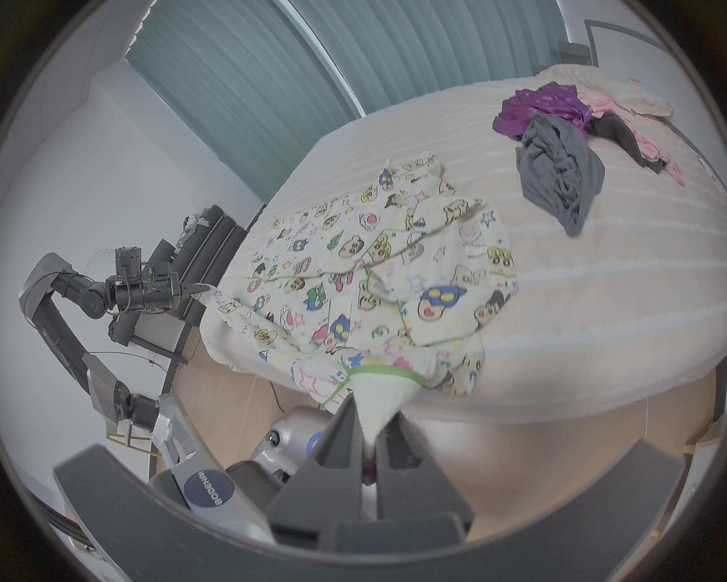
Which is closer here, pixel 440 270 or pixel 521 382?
pixel 521 382

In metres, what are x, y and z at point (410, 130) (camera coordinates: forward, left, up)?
(0.555, -0.165, 0.561)

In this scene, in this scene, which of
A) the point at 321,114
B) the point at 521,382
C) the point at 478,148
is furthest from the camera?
the point at 321,114

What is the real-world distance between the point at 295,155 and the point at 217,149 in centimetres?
97.3

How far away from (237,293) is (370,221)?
1.275ft

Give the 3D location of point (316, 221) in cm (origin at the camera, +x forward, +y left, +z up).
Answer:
(47.8, 11.9, 17.9)

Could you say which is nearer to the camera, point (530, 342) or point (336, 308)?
point (530, 342)

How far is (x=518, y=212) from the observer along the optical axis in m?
0.230

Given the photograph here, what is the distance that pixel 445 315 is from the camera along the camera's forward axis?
199mm

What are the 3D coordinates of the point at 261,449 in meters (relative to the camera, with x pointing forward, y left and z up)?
(0.396, 0.270, -0.421)

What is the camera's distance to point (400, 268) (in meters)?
0.273

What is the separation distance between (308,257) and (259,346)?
0.201 meters

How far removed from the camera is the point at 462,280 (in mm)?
218

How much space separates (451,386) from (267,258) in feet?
1.658

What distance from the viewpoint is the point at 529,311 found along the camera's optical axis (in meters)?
0.170

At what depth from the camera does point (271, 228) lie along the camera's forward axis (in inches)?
23.75

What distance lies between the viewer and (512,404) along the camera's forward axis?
159 millimetres

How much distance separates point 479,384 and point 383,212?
1.050ft

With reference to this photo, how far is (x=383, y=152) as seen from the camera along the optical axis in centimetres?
53.4

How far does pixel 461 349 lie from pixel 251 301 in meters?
0.429

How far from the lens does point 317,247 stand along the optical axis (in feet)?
1.331

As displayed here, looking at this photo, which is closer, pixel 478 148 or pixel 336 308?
pixel 336 308

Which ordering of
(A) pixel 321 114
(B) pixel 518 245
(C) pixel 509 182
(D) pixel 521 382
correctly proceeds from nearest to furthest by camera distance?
(D) pixel 521 382
(B) pixel 518 245
(C) pixel 509 182
(A) pixel 321 114
